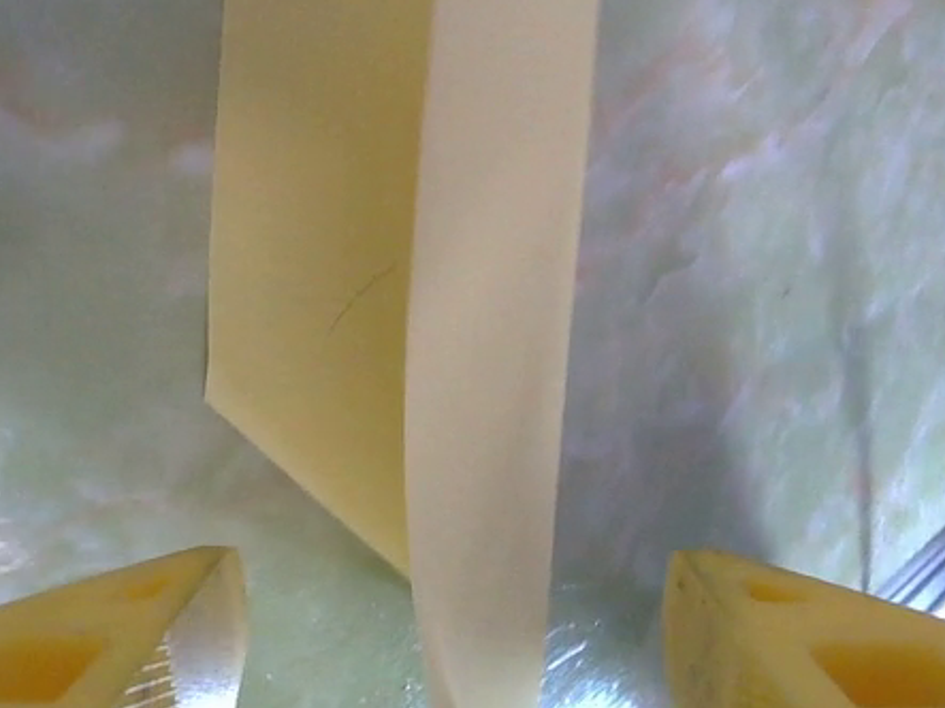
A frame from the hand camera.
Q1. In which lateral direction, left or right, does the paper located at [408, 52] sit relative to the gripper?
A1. Left.

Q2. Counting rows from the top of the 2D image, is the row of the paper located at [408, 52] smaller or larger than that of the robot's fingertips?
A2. Smaller.

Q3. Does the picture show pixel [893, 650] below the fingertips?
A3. Yes.

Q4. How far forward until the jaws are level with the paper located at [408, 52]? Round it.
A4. About 0.10 meters.

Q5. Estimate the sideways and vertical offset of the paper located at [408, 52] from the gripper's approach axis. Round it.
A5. Left: 0.01 meters, then up: 0.03 meters.

